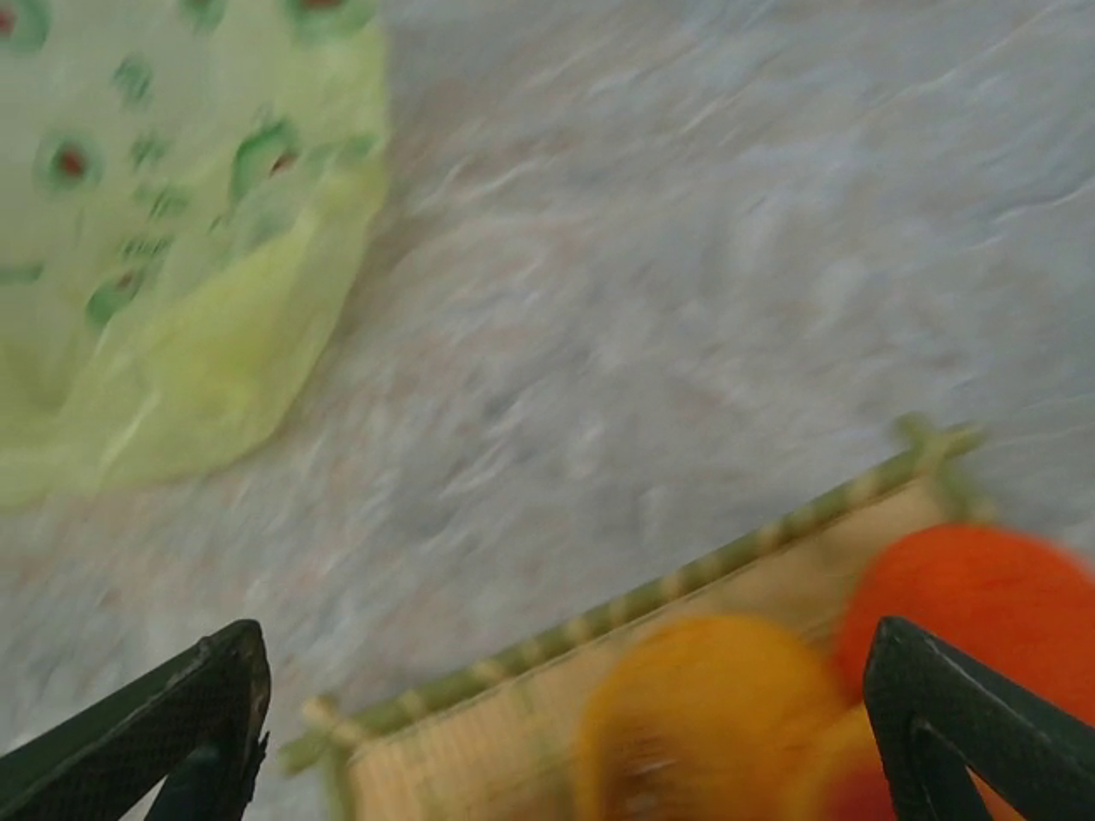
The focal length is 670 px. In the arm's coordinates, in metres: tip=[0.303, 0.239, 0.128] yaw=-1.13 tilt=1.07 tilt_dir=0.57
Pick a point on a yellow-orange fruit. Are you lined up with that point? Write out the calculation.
Yellow-orange fruit: pixel (710, 710)
Going straight down, the gripper lands at: (664, 762)
Gap right in the image ~ 0.017 m
Gap up in the image ~ 0.002 m
Image right, in the arm's axes = (cos(yaw), sin(yaw)) = (cos(-1.13), sin(-1.13)) = (0.427, -0.904)
Image up, in the arm's axes = (-sin(yaw), cos(yaw)) = (0.904, 0.427)
Move = gap right * image right + gap up * image up = 0.017 * (0.427, -0.904) + 0.002 * (0.904, 0.427) = (0.009, -0.015) m
Goal = tip + move = (0.303, 0.239) + (0.009, -0.015) = (0.312, 0.224) m
Length of the move = sqrt(0.009**2 + (-0.015)**2) = 0.017 m
Lined up (within 0.02 m)? 0.017 < 0.02, so yes
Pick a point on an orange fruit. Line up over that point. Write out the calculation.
Orange fruit: pixel (979, 599)
Going straight down, the gripper lands at: (664, 762)
Gap right in the image ~ 0.076 m
Gap up in the image ~ 0.023 m
Image right, in the arm's axes = (cos(yaw), sin(yaw)) = (cos(-1.13), sin(-1.13)) = (0.427, -0.904)
Image up, in the arm's axes = (-sin(yaw), cos(yaw)) = (0.904, 0.427)
Move = gap right * image right + gap up * image up = 0.076 * (0.427, -0.904) + 0.023 * (0.904, 0.427) = (0.053, -0.059) m
Goal = tip + move = (0.303, 0.239) + (0.053, -0.059) = (0.356, 0.180) m
Length of the move = sqrt(0.053**2 + (-0.059)**2) = 0.079 m
Already lined up (within 0.02 m)? 0.079 >= 0.02, so no
